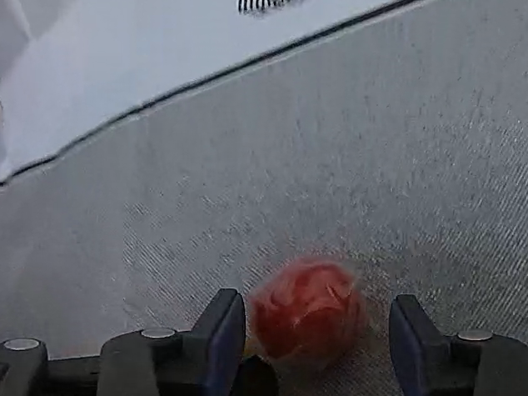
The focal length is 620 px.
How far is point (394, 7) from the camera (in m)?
0.237
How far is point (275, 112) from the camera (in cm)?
24.1
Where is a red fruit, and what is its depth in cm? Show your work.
Pixel: (307, 311)
Edges: (307, 258), (307, 365)
Size in the image = 365 - 258 = 107 px
True size ≈ 3.1 cm
Depth = focal length · true size / size in the image = 620 · 3.1 / 107 = 18.0 cm
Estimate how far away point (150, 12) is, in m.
0.322
